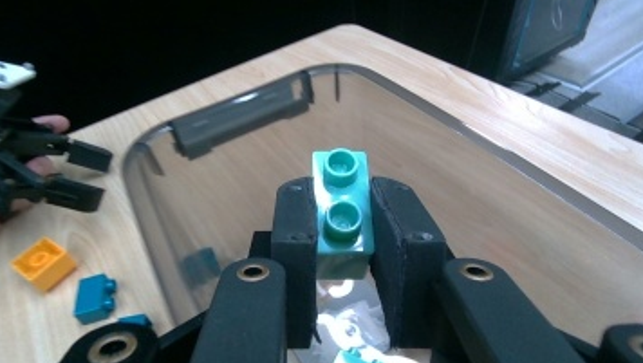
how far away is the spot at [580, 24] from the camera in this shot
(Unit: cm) Roughly 170.9 cm.
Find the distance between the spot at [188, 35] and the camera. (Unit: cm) Roughly 105.3 cm.
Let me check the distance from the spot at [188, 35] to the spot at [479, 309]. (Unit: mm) Roughly 1142 mm.
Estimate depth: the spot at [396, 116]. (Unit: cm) Roughly 24.4 cm.
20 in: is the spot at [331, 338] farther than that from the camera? No.
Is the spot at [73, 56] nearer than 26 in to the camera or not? No.
